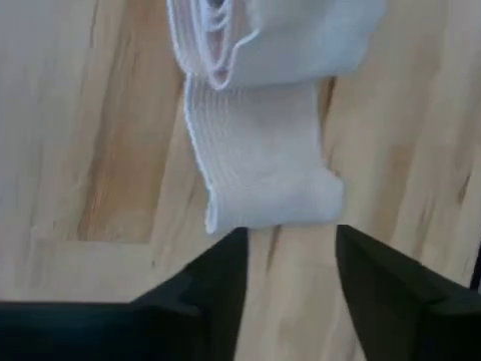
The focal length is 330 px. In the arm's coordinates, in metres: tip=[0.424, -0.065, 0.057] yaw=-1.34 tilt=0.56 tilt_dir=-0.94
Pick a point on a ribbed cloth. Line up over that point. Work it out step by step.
Ribbed cloth: pixel (265, 190)
Going straight down, the gripper lands at: (219, 204)
Error right in the picture ≈ 0.026 m
Error up in the picture ≈ 0.005 m
Picture right, in the arm's axes = (cos(yaw), sin(yaw)) = (cos(-1.34), sin(-1.34)) = (0.229, -0.973)
Picture up, in the arm's axes = (-sin(yaw), cos(yaw)) = (0.973, 0.229)
Move = error right × picture right + error up × picture up = 0.026 × (0.229, -0.973) + 0.005 × (0.973, 0.229) = (0.011, -0.024) m
Target = tip + move = (0.424, -0.065) + (0.011, -0.024) = (0.435, -0.089) m
Length of the move = √(0.011² + (-0.024)²) = 0.026 m
Lined up already (within 0.02 m)? 0.026 ≥ 0.02, so no
